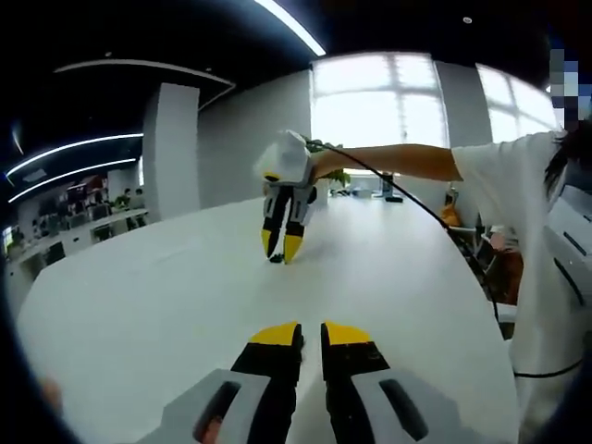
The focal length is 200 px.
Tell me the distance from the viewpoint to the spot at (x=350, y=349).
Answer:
The range from the camera to the spot at (x=350, y=349) is 7.8 centimetres.
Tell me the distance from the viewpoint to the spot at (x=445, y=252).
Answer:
Looking through the camera, the spot at (x=445, y=252) is about 31.8 centimetres away.
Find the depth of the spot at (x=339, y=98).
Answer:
In this image, the depth of the spot at (x=339, y=98) is roughly 205.2 centimetres.
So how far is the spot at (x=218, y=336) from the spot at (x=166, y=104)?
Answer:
Between the spot at (x=218, y=336) and the spot at (x=166, y=104), the distance is 300.3 centimetres.
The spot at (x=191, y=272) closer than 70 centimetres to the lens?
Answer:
Yes
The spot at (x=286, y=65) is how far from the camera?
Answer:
The spot at (x=286, y=65) is at a depth of 200.4 centimetres.
